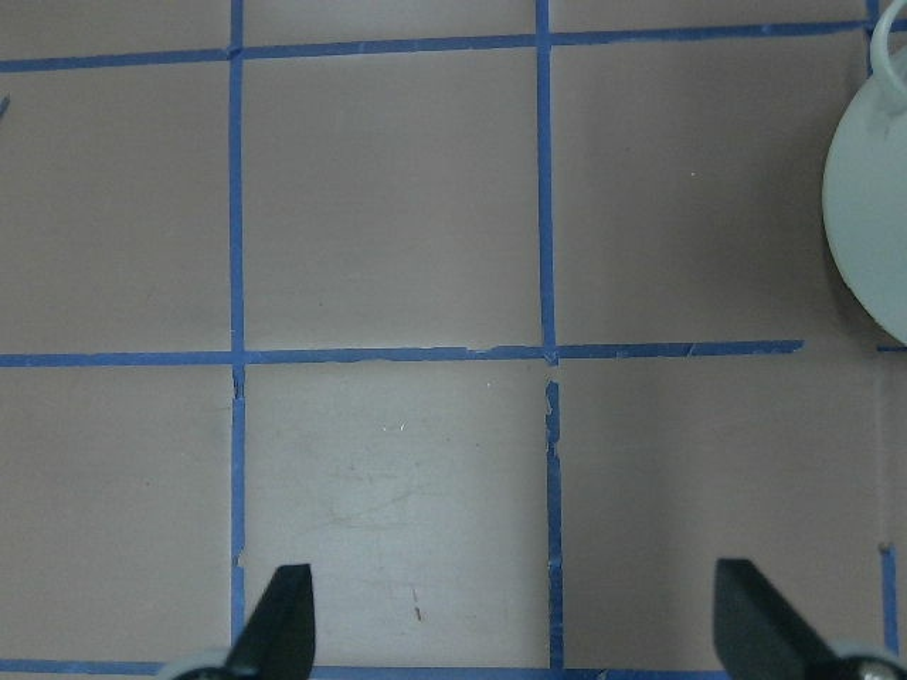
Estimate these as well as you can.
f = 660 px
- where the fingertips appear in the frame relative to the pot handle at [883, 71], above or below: below
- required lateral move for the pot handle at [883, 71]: right
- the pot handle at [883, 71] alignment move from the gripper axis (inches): right 10.5, up 8.1
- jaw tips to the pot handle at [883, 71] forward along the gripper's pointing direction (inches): 11.4
